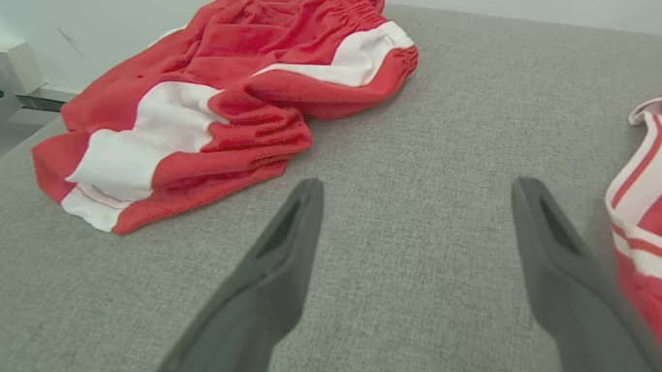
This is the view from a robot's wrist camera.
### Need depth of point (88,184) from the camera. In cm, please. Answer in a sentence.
It's roughly 25.2 centimetres from the lens.

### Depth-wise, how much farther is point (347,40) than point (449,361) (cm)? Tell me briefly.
About 12.4 centimetres.

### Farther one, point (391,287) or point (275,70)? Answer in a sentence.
Point (275,70) is deeper.

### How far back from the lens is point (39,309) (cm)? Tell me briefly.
22.1 centimetres.

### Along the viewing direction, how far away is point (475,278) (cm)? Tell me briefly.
Somewhere near 19.4 centimetres.

